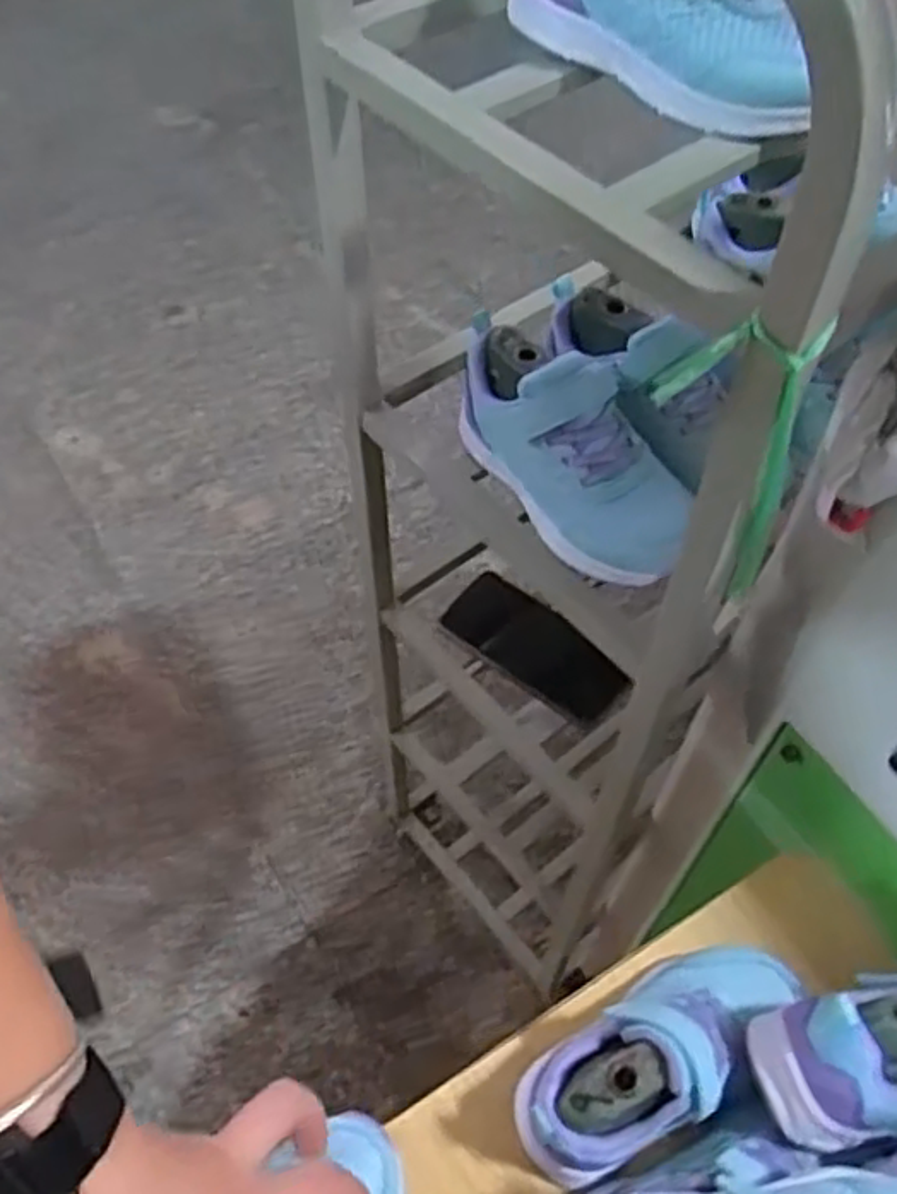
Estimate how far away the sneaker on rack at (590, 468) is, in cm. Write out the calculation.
Edges: (474, 327), (674, 567)
Actual size parallel to the image plane ≈ 18.2 cm
Size in the image = sqrt((674 - 474)^2 + (567 - 327)^2) = 312 px
Focal length ≈ 950 px
Distance from the camera = focal length * actual size / size in the image = 950 * 18.2 / 312 = 55.4 cm
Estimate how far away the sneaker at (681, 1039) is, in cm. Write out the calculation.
Edges: (533, 1163), (784, 963)
Actual size parallel to the image plane ≈ 15.3 cm
Size in the image = sqrt((784 - 533)^2 + (1163 - 963)^2) = 321 px
Distance from the camera = focal length * actual size / size in the image = 950 * 15.3 / 321 = 45.3 cm
